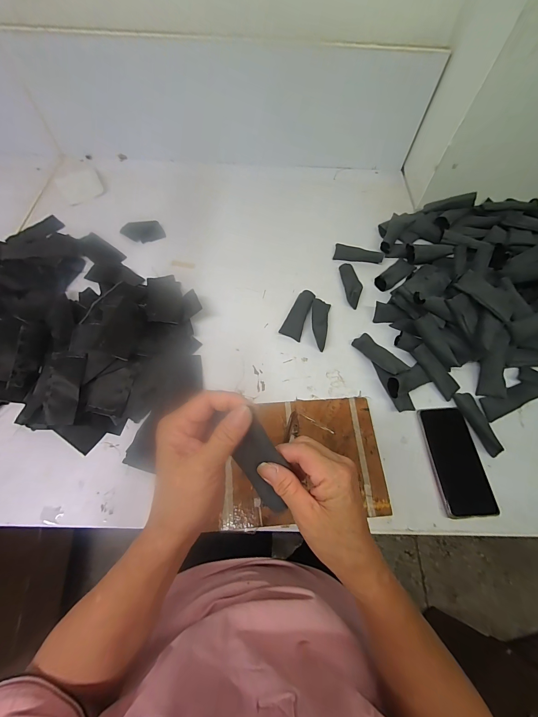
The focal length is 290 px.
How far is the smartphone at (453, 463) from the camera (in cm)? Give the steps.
Edge pixels: (434, 409), (475, 517)
Actual span across the view ~ 17.8 cm
Apparent span = sqrt((475 - 434)**2 + (517 - 409)**2) = 116 px
Distance from the camera = focal length * actual span / apparent span = 290 * 17.8 / 116 = 44.5 cm
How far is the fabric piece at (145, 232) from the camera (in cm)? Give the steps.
Edge pixels: (120, 234), (164, 230)
Actual span across the view ~ 9.9 cm
Apparent span = sqrt((164 - 120)**2 + (234 - 230)**2) = 44 px
Distance from the camera = focal length * actual span / apparent span = 290 * 9.9 / 44 = 65.2 cm
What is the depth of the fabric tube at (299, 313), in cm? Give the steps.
Edge pixels: (309, 291), (288, 337)
Actual span across the view ~ 9.9 cm
Apparent span = sqrt((309 - 288)**2 + (337 - 291)**2) = 51 px
Distance from the camera = focal length * actual span / apparent span = 290 * 9.9 / 51 = 56.3 cm
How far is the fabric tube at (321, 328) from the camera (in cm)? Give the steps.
Edge pixels: (326, 302), (320, 351)
Actual span across the view ~ 9.3 cm
Apparent span = sqrt((326 - 320)**2 + (351 - 302)**2) = 49 px
Distance from the camera = focal length * actual span / apparent span = 290 * 9.3 / 49 = 55.0 cm
